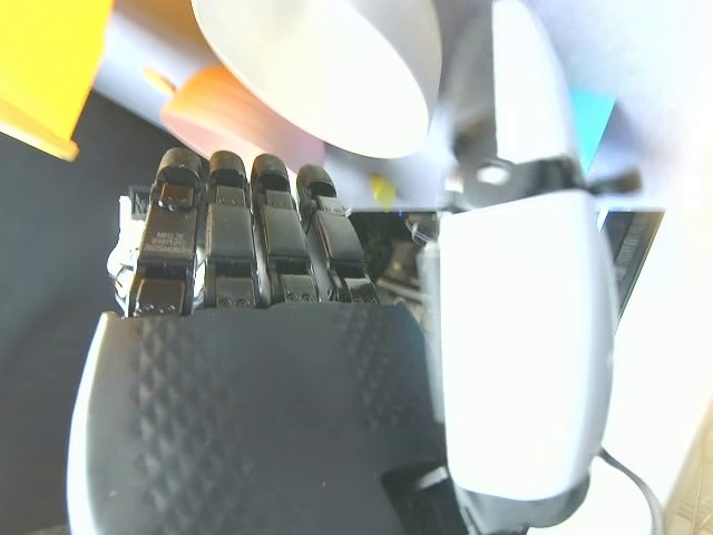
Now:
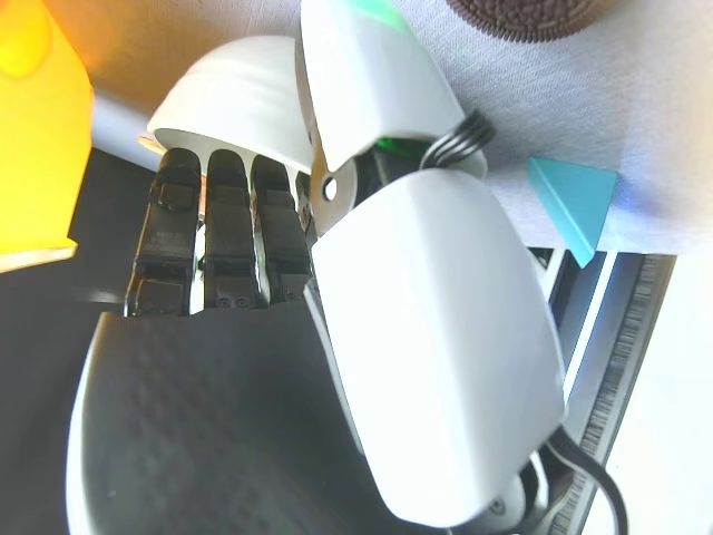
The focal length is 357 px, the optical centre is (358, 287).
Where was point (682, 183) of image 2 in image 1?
[672, 107]
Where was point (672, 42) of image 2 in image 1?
out of view
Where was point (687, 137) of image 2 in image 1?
[682, 47]
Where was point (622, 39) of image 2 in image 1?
out of view
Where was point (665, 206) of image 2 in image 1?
[655, 139]
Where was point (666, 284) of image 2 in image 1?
[643, 264]
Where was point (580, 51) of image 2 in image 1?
out of view
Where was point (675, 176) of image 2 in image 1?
[667, 99]
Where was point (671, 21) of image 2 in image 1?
out of view
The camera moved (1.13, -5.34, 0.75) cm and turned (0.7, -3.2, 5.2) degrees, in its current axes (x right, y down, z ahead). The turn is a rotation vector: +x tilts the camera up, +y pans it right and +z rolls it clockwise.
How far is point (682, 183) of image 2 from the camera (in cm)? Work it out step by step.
In image 1: (672, 107)
Lens distortion: too large to triangulate
Depth by eye ≈ 14.6 cm
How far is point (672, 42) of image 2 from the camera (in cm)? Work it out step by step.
In image 1: out of view, so can't triangulate
Depth by eye ≈ 8.6 cm
